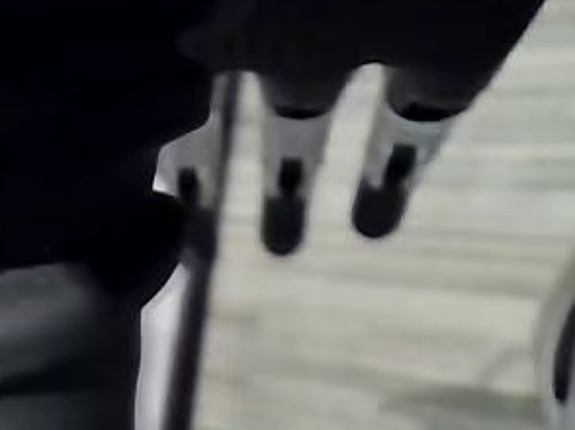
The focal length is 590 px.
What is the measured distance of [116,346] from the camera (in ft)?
0.196

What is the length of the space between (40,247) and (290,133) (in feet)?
0.295

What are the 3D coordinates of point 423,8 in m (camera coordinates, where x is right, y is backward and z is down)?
(0.016, -0.079, -0.024)

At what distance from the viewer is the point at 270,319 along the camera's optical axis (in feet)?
2.368

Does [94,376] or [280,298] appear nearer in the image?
[94,376]

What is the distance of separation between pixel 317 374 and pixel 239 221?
0.221m

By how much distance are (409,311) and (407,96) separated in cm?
56.1

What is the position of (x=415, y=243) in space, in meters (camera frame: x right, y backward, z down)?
(0.140, -0.669, 0.033)

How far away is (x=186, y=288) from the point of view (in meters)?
0.733

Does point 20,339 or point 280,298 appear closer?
point 20,339

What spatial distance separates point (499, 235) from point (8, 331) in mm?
632

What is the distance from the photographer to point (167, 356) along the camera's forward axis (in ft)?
2.316

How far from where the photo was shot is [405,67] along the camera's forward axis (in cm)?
9.7

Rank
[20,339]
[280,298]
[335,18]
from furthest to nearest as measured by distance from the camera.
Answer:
1. [280,298]
2. [335,18]
3. [20,339]

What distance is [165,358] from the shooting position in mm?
702

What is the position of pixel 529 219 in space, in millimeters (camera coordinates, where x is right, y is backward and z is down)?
(242, -627, 8)

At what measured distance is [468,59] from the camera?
9.7cm

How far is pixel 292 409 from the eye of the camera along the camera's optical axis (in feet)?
2.248

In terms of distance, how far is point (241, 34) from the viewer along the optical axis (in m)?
0.070

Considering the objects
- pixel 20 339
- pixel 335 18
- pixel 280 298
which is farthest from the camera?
pixel 280 298

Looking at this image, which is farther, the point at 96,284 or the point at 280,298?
the point at 280,298

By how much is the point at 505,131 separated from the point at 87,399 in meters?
0.654

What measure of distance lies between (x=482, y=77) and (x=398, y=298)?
1.878 ft
